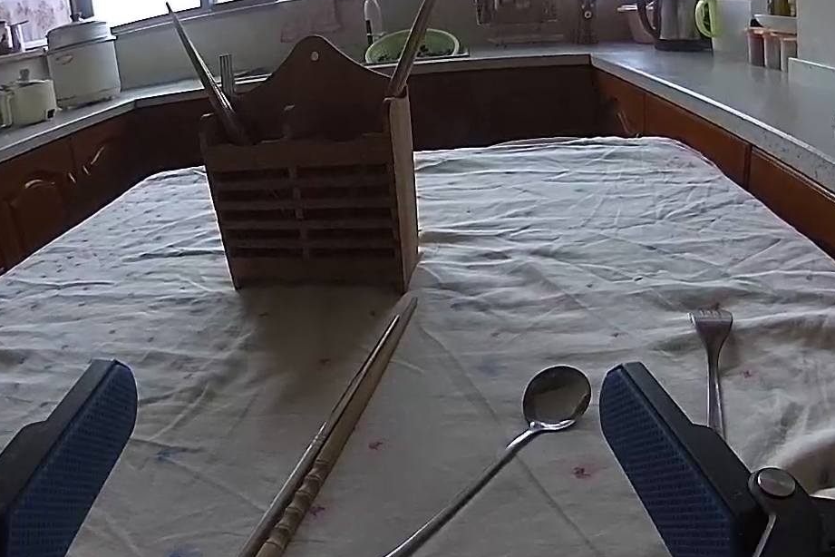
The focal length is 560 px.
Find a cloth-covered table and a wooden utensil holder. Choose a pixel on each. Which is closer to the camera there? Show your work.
Cloth-covered table: pixel (580, 214), depth ≈ 49.3 cm
Wooden utensil holder: pixel (313, 191), depth ≈ 39.5 cm
Depths: 39.5 < 49.3
Closer to the camera: wooden utensil holder
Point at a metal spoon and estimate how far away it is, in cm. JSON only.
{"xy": [462, 496], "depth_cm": 21.4}
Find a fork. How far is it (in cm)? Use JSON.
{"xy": [713, 358], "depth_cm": 25.9}
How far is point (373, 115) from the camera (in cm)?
42.4
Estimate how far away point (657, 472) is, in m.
0.080
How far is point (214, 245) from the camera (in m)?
0.526
